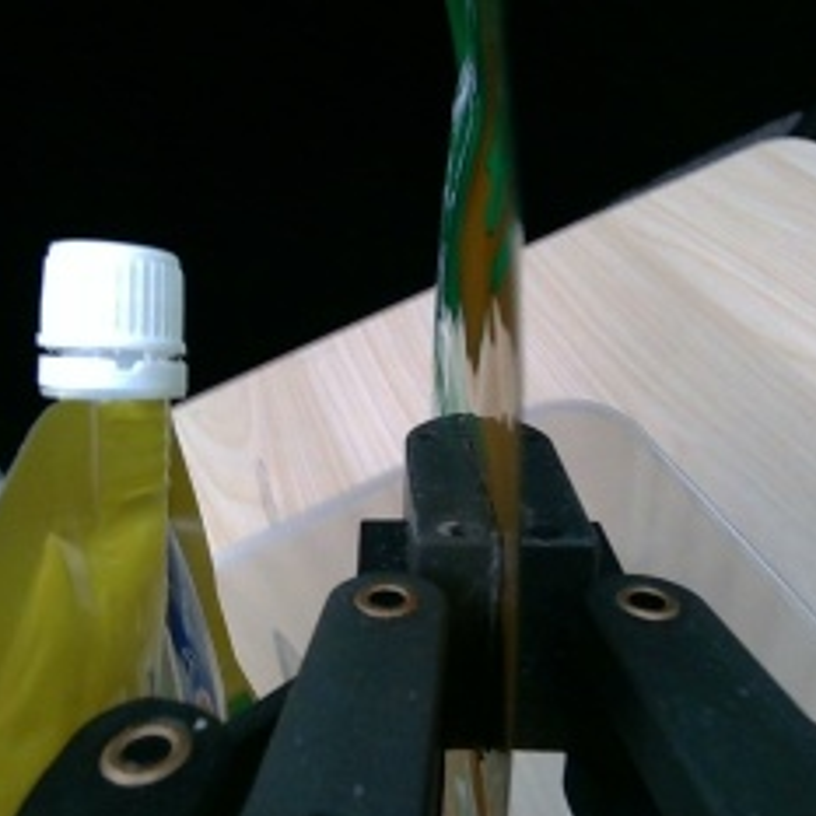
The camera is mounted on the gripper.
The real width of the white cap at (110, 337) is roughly 1.8cm.
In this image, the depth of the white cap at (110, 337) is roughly 10.4cm.
